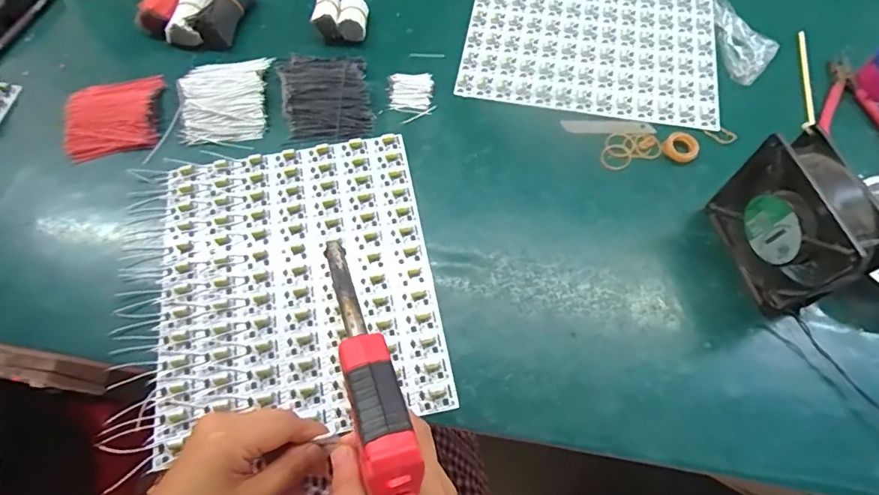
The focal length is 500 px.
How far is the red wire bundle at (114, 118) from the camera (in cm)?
55.0
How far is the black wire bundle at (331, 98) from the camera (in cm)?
55.9
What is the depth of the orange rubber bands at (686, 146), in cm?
53.2
